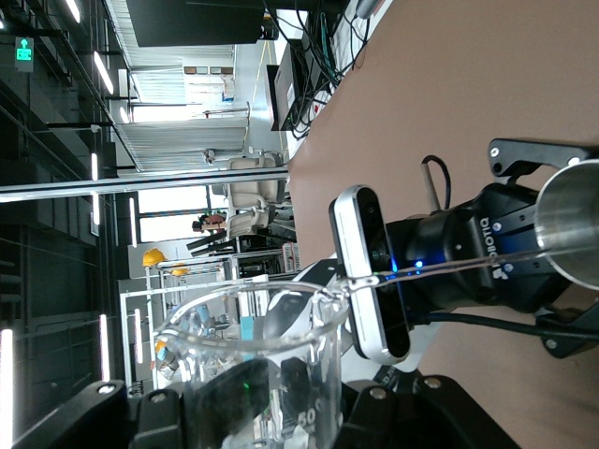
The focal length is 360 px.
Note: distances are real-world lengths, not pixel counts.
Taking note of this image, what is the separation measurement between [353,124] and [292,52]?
1.268 feet

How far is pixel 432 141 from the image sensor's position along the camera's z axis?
0.516 m

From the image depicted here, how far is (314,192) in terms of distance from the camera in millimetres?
1069

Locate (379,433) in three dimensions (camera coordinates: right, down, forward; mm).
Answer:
(20, 53, 91)

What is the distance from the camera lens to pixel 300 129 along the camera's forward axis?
112.5 cm

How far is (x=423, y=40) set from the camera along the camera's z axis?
0.514m

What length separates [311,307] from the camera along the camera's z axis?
132 mm

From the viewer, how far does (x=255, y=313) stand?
0.140m

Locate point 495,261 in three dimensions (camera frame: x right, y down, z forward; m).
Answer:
(0.091, 0.017, 0.169)

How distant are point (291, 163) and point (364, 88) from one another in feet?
2.031

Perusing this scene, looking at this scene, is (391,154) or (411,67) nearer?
(411,67)

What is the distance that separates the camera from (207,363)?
9.7 cm

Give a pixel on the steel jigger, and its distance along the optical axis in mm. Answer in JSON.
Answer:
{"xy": [570, 235], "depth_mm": 149}

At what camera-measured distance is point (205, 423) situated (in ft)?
0.313

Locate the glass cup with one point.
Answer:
(268, 359)

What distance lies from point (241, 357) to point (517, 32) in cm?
42.9

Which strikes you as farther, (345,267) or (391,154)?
(391,154)

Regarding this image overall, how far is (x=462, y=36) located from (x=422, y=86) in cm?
9.3

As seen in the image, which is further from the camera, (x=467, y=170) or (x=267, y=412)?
(x=467, y=170)
